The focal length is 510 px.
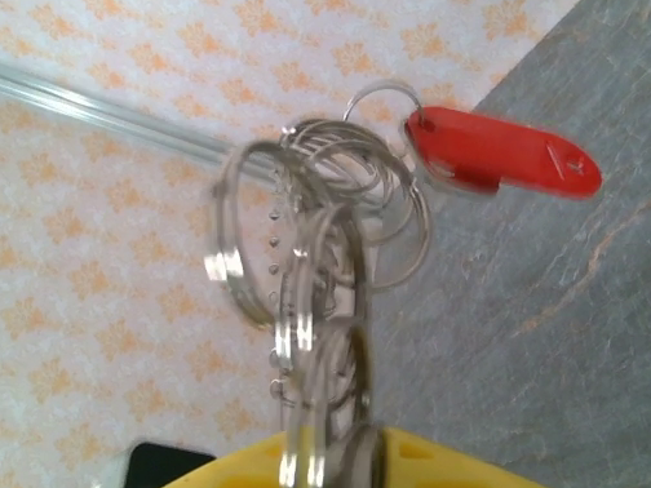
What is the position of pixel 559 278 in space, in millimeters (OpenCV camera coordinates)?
(182, 27, 381)

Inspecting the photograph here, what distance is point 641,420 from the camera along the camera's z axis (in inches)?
10.89

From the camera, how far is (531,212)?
44.3cm

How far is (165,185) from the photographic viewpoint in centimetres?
82.9

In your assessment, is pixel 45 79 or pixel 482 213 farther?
pixel 45 79

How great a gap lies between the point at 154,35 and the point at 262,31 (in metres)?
0.152

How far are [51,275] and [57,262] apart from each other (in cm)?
2.1

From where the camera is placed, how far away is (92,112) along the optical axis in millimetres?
814

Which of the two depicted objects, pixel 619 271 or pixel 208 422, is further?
pixel 208 422

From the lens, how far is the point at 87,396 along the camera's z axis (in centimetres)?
68.7

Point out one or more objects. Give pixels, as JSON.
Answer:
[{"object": "keyring", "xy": [326, 278]}, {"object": "red-tagged key", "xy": [506, 162]}]

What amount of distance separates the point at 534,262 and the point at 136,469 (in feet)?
1.119

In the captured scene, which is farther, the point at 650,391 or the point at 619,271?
the point at 619,271

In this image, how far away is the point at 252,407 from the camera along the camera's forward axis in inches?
29.40

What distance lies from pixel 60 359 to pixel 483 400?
562mm

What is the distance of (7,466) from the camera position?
632 mm

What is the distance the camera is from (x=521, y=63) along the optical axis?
1.801 feet

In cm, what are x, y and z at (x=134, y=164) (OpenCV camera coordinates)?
(-30.2, -12.6, 82.5)
